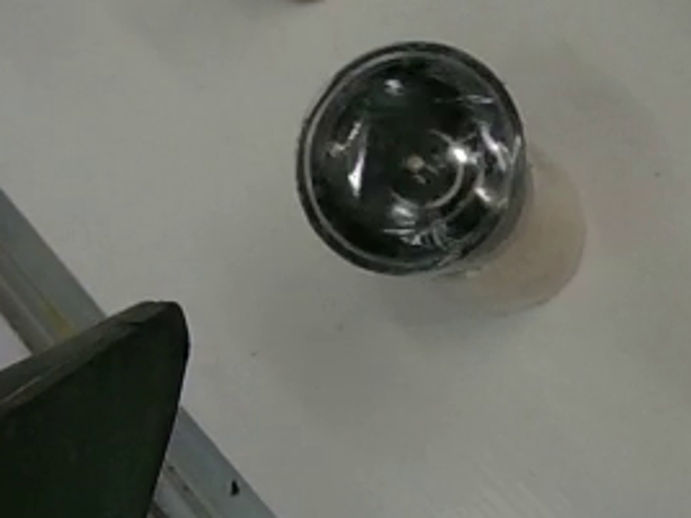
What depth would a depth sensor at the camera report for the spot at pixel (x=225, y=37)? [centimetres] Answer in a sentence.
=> The depth is 43.9 cm.
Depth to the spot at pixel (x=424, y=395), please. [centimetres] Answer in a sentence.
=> It's roughly 38.8 cm from the lens.
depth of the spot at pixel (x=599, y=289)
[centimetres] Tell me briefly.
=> 36.9 cm or so.
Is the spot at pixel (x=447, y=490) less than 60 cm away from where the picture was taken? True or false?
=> true
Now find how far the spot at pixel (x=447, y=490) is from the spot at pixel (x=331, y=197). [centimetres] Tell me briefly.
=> About 15.7 cm apart.
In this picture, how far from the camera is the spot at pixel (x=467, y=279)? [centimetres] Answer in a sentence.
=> It's about 33.3 cm away.
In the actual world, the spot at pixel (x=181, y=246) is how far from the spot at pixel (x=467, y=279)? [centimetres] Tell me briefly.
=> Straight line: 14.7 cm.
